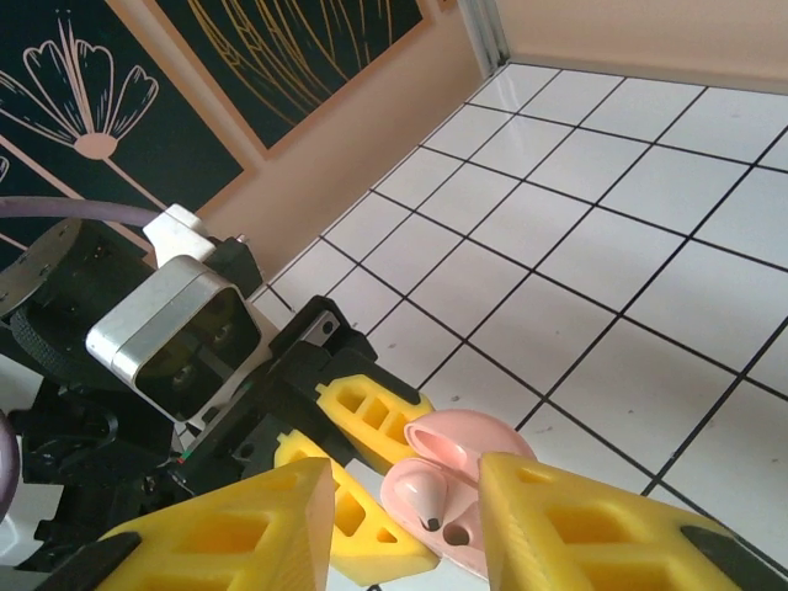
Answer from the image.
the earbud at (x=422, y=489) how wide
1.5 centimetres

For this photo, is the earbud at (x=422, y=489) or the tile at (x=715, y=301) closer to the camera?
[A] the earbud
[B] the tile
A

